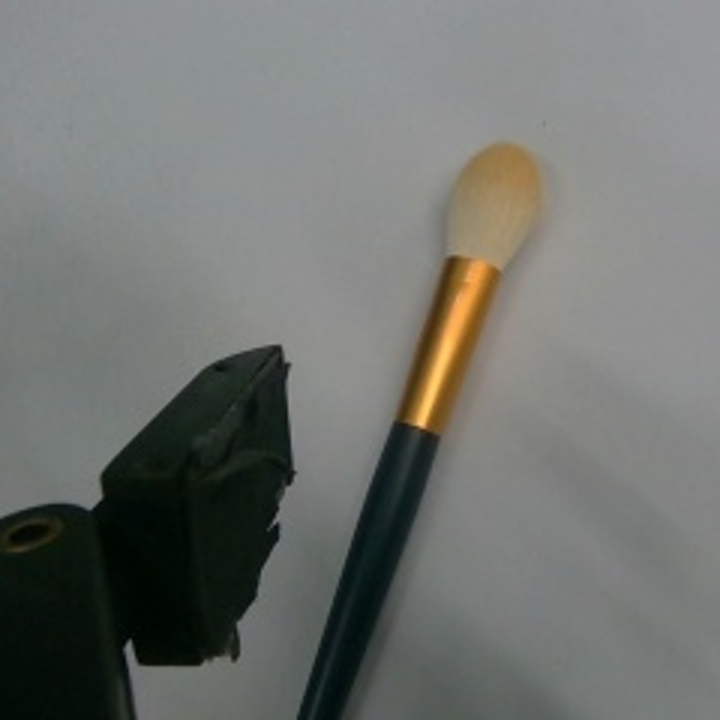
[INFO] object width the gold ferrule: 1.3 cm
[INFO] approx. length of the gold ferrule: 4.6 cm
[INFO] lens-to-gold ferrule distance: 16.8 cm
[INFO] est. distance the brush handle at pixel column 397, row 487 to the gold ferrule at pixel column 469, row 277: 5.6 cm
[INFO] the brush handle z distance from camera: 15.4 cm
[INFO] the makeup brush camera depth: 17.0 cm
